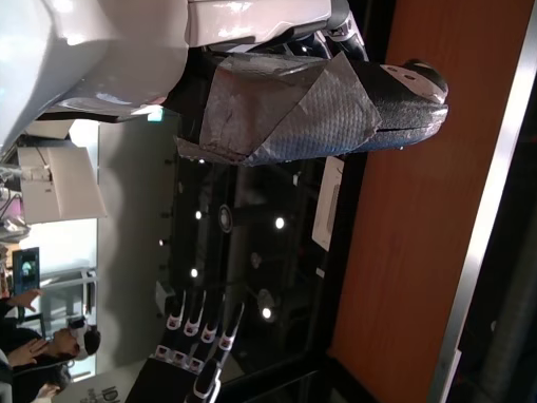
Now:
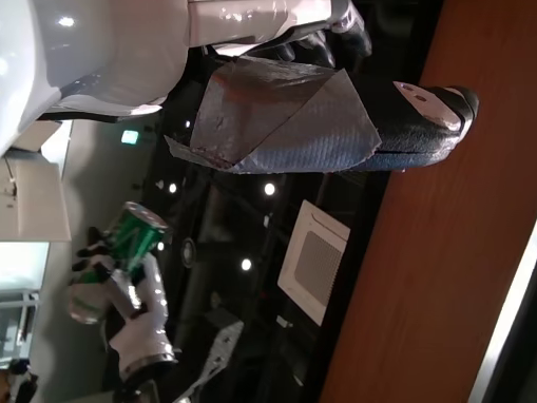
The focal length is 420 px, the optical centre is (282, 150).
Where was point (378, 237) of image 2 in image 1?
[369, 178]
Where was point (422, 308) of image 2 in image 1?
[411, 237]
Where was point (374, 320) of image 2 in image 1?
[372, 253]
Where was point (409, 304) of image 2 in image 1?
[400, 235]
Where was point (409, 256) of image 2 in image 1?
[397, 192]
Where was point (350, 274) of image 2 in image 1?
[348, 215]
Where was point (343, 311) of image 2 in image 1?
[346, 249]
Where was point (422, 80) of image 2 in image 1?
[393, 27]
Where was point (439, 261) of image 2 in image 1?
[422, 192]
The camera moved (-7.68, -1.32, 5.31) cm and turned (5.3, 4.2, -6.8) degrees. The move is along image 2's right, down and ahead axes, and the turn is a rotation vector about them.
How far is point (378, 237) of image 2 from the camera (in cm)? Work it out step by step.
In image 1: (369, 178)
Lens distortion: small
With the camera's turn undone = (369, 178) rotated by (-5.3, -4.2, 6.8) degrees = (332, 225)
Parallax in x = 332 - 378 = -46 px
Pixels from centre = 332 - 282 = 50 px
Depth = (focal length * move right - pixels from centre * move ahead) / parallax = (420 * (-7.68) - 50 * 5.31) / (-46) = (-3225.6 - 265.5) / (-46) = -3491.1 / (-46) = 75.9 cm
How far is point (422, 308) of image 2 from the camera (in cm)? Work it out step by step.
In image 1: (411, 237)
Lens distortion: small
With the camera's turn undone = (411, 237) rotated by (-5.3, -4.2, 6.8) degrees = (367, 289)
Parallax in x = 367 - 422 = -55 px
Pixels from centre = 367 - 282 = 85 px
Depth = (focal length * move right - pixels from centre * move ahead) / parallax = (420 * (-7.68) - 85 * 5.31) / (-55) = (-3225.6 - 451.35) / (-55) = -3676.95 / (-55) = 66.9 cm
